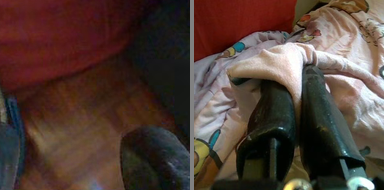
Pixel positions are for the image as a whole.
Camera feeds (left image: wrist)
Given pixel 87,54 and pixel 147,177, return the one closer to the camera.
pixel 147,177
hey which is further back, pixel 15,111 or pixel 27,125
pixel 27,125
Which is closer to the camera if you compare the wood floor @ 69,132 and pixel 131,155?
pixel 131,155
Guess how far pixel 136,163 is from the lens. Answer in metres. Just the number.
0.094
depth of pixel 58,79
Answer in metres. Just the number.
0.665
What is the true 3D distance from pixel 131,155 to the wood floor @ 69,132 in metres? Just the number.
0.562
